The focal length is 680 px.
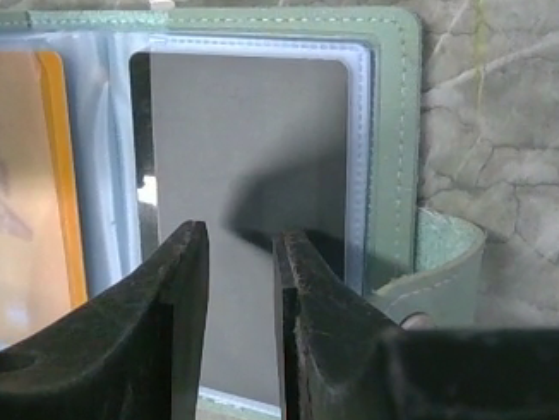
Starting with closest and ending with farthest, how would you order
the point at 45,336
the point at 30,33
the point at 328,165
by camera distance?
1. the point at 45,336
2. the point at 328,165
3. the point at 30,33

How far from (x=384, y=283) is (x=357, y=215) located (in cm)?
1.6

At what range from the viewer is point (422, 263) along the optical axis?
146mm

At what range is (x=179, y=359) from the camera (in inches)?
4.95

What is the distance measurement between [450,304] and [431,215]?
0.061ft

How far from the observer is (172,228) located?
0.17 metres

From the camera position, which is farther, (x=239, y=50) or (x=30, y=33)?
(x=30, y=33)

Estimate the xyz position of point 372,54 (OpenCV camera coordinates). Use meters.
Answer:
(0.019, -0.032, 0.138)

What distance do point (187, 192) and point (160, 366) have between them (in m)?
0.06

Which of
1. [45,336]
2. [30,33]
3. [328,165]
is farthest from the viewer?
[30,33]

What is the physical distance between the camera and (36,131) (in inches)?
6.71

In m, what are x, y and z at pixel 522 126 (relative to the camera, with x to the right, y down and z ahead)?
(0.047, -0.017, 0.132)

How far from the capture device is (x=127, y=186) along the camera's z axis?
0.17 m

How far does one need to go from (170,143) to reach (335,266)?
0.157 ft

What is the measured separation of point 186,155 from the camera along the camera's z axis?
0.16 meters

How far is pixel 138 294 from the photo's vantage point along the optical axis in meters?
0.10

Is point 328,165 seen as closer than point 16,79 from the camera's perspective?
Yes

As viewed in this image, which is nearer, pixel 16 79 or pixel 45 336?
pixel 45 336

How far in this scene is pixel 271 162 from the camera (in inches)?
5.87

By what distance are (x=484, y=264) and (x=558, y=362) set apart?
113mm

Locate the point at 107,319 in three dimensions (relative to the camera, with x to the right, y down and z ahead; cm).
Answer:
(-2.4, 1.5, 9.4)

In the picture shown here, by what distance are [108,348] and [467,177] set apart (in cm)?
8.5

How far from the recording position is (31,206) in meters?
0.18
